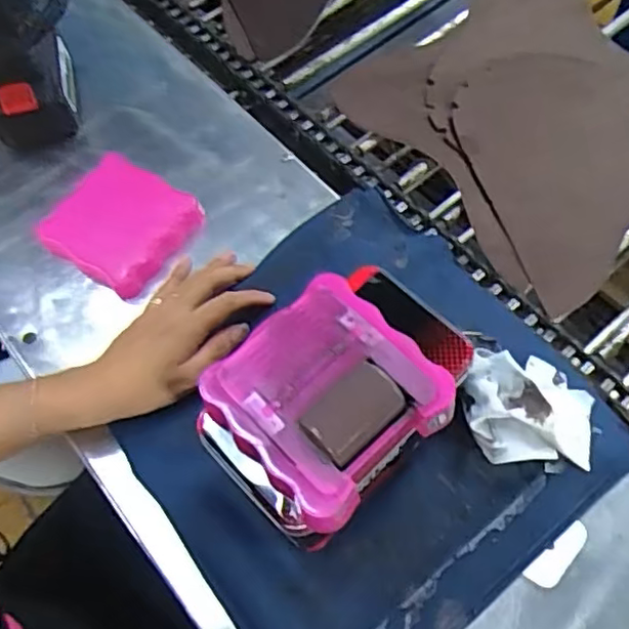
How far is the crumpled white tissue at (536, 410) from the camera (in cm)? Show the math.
Opposite edges: (464, 406), (593, 406)
Real span ≈ 9.0 cm
Span in pixels = 593 − 464 = 129 px
Focal length ≈ 650 px
Depth = focal length × real span ÷ span in pixels = 650 × 9.0 ÷ 129 = 45.3 cm
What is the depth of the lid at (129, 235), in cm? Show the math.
Opposite edges: (163, 179), (78, 269)
Real span ≈ 10.7 cm
Span in pixels = √((163 − 78)² + (269 − 179)²) = 124 px
Depth = focal length × real span ÷ span in pixels = 650 × 10.7 ÷ 124 = 56.1 cm
